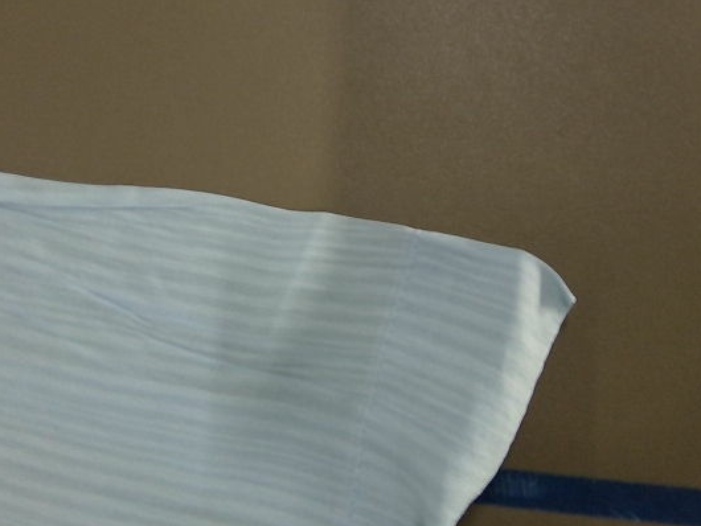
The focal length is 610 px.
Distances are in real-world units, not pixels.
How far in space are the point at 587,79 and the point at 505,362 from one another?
0.085 m

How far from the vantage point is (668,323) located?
164 millimetres

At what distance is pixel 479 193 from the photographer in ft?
0.575

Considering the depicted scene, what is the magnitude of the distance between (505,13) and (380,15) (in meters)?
0.038

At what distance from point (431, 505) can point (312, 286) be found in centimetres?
6.9

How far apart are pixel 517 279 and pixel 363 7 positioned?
9.5 cm

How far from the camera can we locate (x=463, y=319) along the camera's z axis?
17.0 cm

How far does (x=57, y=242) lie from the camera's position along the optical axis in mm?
194

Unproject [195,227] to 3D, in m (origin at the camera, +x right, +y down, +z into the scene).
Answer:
(-0.047, -0.011, 0.187)

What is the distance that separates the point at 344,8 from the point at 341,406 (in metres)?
0.119

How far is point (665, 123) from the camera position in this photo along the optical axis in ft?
0.552

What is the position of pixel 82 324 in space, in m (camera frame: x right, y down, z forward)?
(-0.081, 0.019, 0.190)

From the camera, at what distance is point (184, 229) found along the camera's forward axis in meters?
0.188

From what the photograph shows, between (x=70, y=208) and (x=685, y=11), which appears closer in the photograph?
(x=685, y=11)

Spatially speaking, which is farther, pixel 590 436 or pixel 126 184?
pixel 126 184

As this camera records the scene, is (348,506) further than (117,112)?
No

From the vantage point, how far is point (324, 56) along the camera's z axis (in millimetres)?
185

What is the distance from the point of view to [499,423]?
165mm

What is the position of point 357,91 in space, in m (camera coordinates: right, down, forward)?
(0.002, -0.052, 0.183)

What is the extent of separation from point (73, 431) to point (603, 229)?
6.53 inches

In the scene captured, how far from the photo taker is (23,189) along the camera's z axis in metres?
0.197
